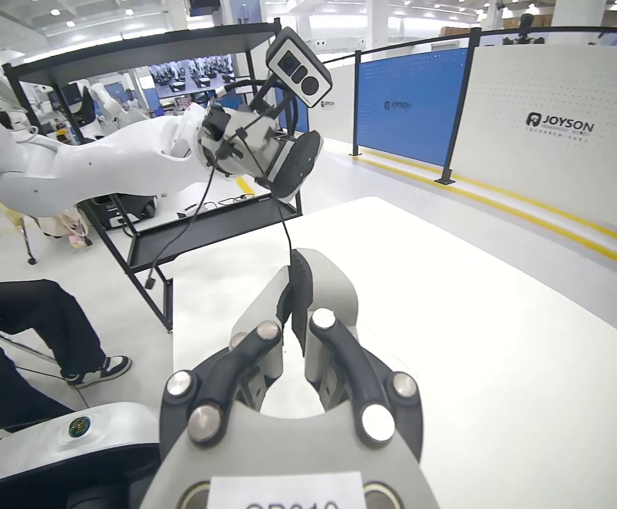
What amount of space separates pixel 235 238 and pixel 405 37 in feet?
17.52

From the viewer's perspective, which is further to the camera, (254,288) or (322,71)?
(254,288)

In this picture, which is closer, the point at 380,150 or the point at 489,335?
the point at 489,335

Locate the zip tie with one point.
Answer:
(288, 236)

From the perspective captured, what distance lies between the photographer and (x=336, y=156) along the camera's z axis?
2.93 metres

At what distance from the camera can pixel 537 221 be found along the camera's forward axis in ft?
4.54

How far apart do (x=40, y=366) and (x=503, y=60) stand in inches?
111.72

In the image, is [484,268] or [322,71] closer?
[322,71]

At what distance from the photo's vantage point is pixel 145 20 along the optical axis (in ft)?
10.81

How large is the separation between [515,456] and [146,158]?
1.817 ft

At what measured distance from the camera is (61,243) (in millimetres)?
1734

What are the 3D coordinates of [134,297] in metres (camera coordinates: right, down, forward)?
(-0.863, 0.218, 1.206)

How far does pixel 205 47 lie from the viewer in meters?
0.73

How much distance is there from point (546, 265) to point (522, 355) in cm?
137.1

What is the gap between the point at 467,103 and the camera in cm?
157.6

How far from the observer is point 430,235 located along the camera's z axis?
51.3 centimetres

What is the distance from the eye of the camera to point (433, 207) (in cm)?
174.5

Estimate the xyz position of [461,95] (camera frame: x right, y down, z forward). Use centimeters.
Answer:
(117.1, -116.1, 158.1)
